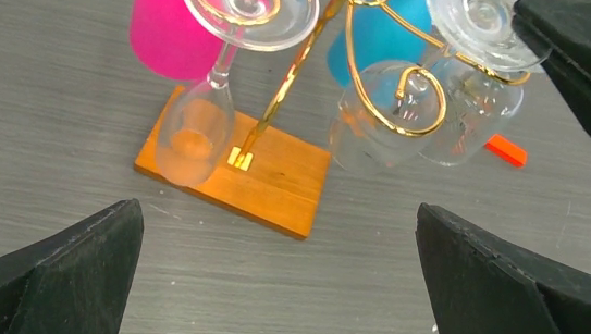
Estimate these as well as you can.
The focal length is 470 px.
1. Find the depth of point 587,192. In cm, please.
77.7 cm
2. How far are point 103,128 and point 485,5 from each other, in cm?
44.1 cm
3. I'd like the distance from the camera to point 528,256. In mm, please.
100 mm
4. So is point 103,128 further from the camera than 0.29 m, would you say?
yes
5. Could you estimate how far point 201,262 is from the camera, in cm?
50.9 cm
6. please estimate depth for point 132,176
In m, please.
0.522 m
